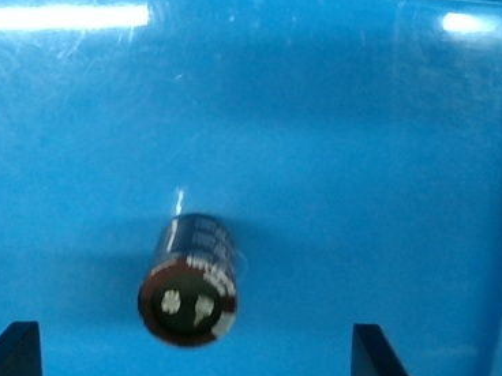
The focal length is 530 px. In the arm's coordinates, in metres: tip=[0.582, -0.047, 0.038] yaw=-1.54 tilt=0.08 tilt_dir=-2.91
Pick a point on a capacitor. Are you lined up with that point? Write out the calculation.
Capacitor: at (188, 282)
Going straight down, the gripper lands at: (196, 355)
Offset right in the image: about -0.002 m
Offset up in the image: about 0.024 m
Image right, in the arm's axes = (cos(yaw), sin(yaw)) = (cos(-1.54), sin(-1.54)) = (0.031, -1.000)
Image up, in the arm's axes = (-sin(yaw), cos(yaw)) = (1.000, 0.031)
Move = offset right * image right + offset up * image up = -0.002 * (0.031, -1.000) + 0.024 * (1.000, 0.031) = (0.024, 0.003) m
Goal = tip + move = (0.582, -0.047) + (0.024, 0.003) = (0.606, -0.044) m
Length of the move = sqrt(0.024^2 + 0.003^2) = 0.024 m
Lined up (within 0.02 m)? 0.024 >= 0.02, so no
